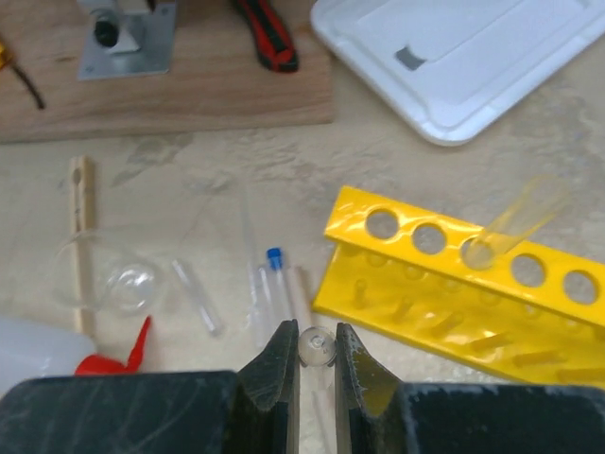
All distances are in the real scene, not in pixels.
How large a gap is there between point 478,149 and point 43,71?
0.466 metres

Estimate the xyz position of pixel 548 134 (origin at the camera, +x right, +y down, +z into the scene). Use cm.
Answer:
(23.5, -8.8, 37.8)

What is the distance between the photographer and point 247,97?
1.371ft

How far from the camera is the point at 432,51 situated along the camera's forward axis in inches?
16.40

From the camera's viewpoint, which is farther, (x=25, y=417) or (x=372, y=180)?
(x=372, y=180)

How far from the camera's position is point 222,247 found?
0.375 meters

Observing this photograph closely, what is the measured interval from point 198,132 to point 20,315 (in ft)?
0.759

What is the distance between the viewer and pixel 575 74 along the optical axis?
0.399 meters

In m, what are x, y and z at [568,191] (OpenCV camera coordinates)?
(0.241, -0.032, 0.356)

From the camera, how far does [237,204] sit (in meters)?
0.389

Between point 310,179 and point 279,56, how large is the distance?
129 mm

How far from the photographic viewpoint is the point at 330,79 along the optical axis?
414 mm

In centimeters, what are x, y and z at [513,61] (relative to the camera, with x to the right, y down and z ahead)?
(21.4, -16.7, 40.3)

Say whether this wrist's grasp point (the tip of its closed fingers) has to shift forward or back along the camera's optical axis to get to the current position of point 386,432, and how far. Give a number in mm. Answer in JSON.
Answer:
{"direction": "back", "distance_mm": 101}

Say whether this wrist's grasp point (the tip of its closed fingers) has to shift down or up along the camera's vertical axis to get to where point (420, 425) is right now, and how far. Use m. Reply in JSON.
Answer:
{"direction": "up", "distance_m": 0.020}

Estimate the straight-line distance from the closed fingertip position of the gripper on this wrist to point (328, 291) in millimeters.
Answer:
190

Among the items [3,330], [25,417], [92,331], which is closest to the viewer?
[25,417]

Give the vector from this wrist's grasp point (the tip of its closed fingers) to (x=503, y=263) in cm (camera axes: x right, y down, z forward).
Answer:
(12.1, -1.5, 10.6)

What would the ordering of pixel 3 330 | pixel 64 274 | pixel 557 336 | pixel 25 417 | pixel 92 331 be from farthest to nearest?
pixel 64 274 > pixel 92 331 > pixel 3 330 > pixel 557 336 > pixel 25 417

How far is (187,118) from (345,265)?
220 mm

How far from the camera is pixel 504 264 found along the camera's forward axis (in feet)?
0.823

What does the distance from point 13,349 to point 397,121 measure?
374 mm

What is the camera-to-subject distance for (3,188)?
42.5cm

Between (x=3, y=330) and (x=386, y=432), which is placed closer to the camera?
(x=386, y=432)

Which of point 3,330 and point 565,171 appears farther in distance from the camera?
point 565,171

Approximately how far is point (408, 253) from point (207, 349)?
0.189 metres

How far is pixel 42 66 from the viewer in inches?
18.22
